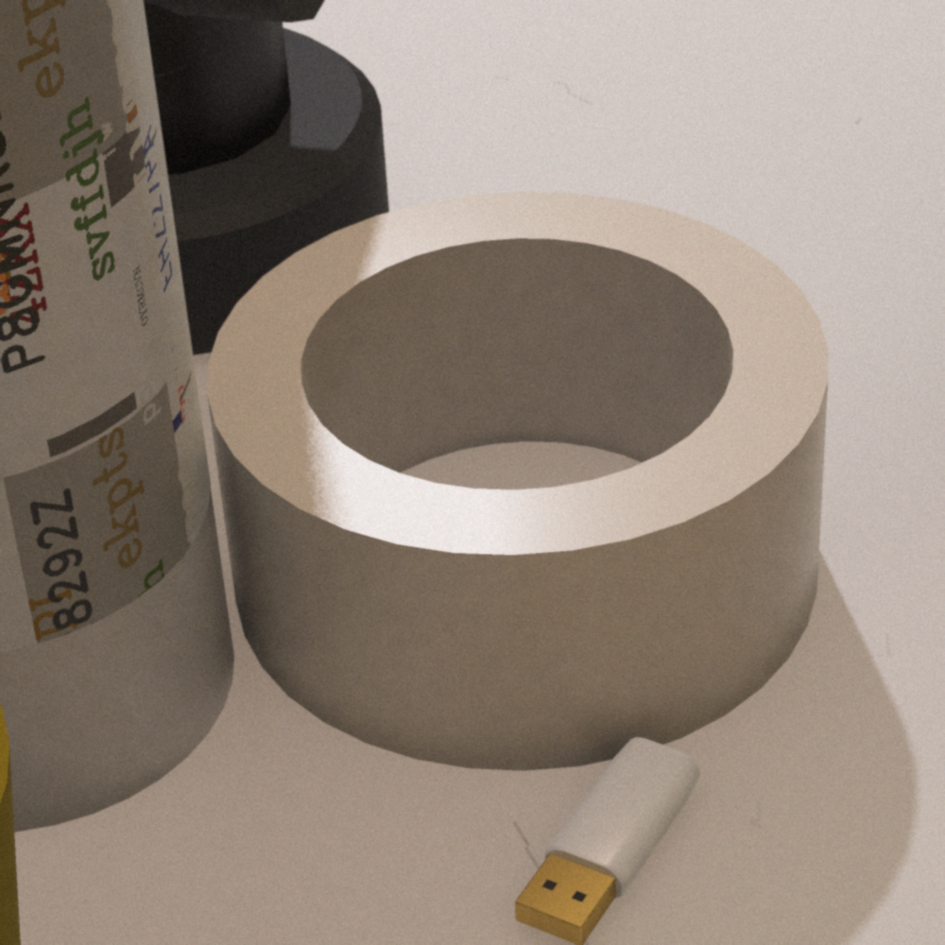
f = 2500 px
I want to know how far the point at (451,571) is from the camera. Report lengths in inches. Tell me briefly.

Depth: 15.7 in.

depth from camera for the point at (219,27)
Report lengths in inches. Tell me briefly.

Maybe 19.8 in.

what is distance of the point at (1,500) to the camera
Report lengths in inches. Tell me briefly.

Estimated at 14.9 in.

What's the camera depth reading for the plug at (608,839) in inches? Tell me briefly.

Around 15.8 in.

